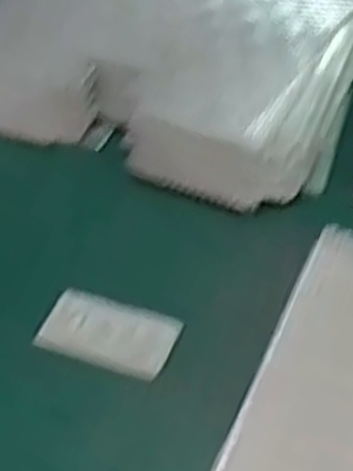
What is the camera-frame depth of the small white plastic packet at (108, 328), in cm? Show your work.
Opposite edges: (48, 315), (170, 353)
True size across the line of sight ≈ 7.6 cm
Size in pixels = √((170 − 48)² + (353 − 315)²) = 128 px
Focal length ≈ 960 px
Distance from the camera = focal length × true size / size in pixels = 960 × 7.6 / 128 = 57.0 cm
